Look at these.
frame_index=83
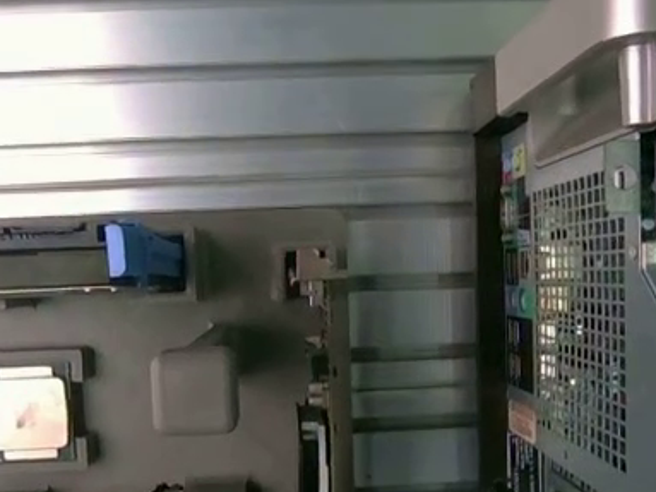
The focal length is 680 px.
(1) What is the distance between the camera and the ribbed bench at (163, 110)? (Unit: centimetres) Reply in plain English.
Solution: The camera sees the ribbed bench at (163, 110) at a depth of 37.6 cm.
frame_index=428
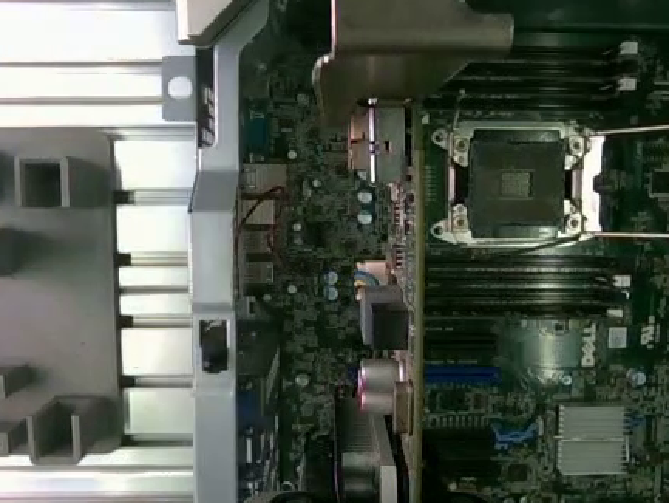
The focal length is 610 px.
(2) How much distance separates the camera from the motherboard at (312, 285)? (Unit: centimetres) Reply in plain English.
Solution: In this image, the depth of the motherboard at (312, 285) is roughly 37.3 cm.
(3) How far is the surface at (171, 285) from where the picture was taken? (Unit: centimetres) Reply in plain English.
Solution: The photo places the surface at (171, 285) at a depth of 39.1 cm.
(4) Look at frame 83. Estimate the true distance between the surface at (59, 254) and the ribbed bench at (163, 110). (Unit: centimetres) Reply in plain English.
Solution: The surface at (59, 254) and the ribbed bench at (163, 110) are 17.8 cm apart.
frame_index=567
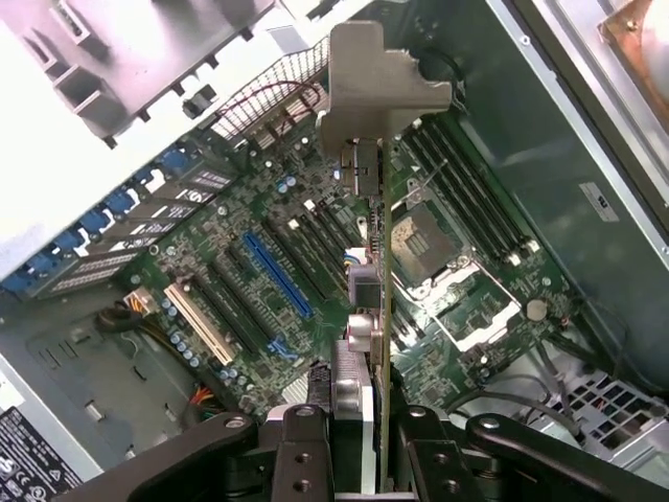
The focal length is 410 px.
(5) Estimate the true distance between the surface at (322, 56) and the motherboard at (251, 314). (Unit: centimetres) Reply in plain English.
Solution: The 3D distance between the surface at (322, 56) and the motherboard at (251, 314) comes to 21.7 cm.
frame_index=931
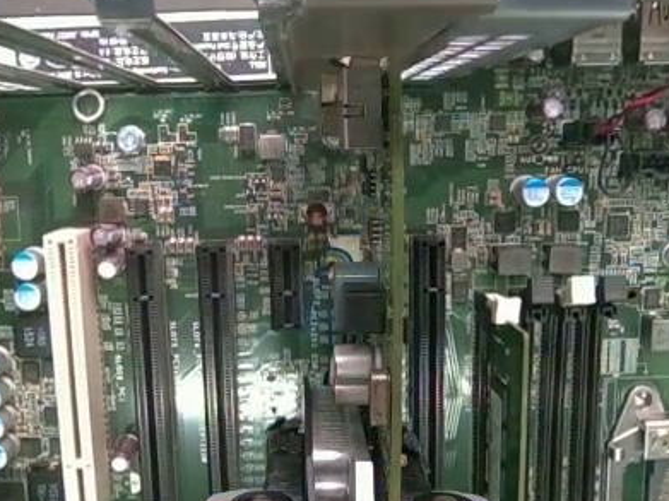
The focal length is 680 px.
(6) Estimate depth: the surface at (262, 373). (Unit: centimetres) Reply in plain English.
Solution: The surface at (262, 373) appears at a camera distance of 20.2 cm.
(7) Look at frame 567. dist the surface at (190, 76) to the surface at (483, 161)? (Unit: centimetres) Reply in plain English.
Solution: The estimated distance from the surface at (483, 161) to the surface at (190, 76) is 27.5 cm.
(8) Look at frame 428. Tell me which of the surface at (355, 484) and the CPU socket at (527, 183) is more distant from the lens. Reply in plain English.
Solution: Between the surface at (355, 484) and the CPU socket at (527, 183), the more distant from the lens is the CPU socket at (527, 183).
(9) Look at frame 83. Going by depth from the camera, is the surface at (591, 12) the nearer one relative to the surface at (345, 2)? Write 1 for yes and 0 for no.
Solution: 1
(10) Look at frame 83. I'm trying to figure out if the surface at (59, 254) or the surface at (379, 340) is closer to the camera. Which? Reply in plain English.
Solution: Of the surface at (59, 254) and the surface at (379, 340), the shallower in depth is the surface at (59, 254).
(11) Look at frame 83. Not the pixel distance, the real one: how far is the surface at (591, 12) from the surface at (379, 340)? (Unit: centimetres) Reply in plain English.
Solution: The Euclidean distance from the surface at (591, 12) to the surface at (379, 340) measures 20.3 cm.
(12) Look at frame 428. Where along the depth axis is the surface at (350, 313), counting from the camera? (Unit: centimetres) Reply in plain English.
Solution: The surface at (350, 313) lies at roughly 37.3 cm from the camera.
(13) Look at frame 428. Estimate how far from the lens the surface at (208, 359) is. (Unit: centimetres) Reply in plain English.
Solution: The camera depth at the surface at (208, 359) is 22.4 cm.
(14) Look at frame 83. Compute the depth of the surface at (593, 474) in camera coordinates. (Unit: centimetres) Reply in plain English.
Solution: The surface at (593, 474) appears at a camera distance of 26.7 cm.
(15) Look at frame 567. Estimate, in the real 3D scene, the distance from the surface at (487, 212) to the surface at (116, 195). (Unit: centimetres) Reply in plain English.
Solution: The surface at (487, 212) and the surface at (116, 195) sit about 29.2 cm from each other.
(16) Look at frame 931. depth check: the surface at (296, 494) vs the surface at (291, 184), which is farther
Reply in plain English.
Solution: Seen from the camera, of the surface at (296, 494) and the surface at (291, 184) the further one is the surface at (291, 184).
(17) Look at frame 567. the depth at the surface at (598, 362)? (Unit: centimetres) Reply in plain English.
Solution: The surface at (598, 362) has a depth from the camera of 38.6 cm.
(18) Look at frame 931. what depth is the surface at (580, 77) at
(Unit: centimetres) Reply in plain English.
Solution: The z-distance from the camera to the surface at (580, 77) is 19.4 cm.
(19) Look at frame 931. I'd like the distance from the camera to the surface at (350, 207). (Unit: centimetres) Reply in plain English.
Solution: The camera depth at the surface at (350, 207) is 19.7 cm.
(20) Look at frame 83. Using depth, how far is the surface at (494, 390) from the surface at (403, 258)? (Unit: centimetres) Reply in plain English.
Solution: A string stretched from the surface at (494, 390) to the surface at (403, 258) would measure 8.8 cm.
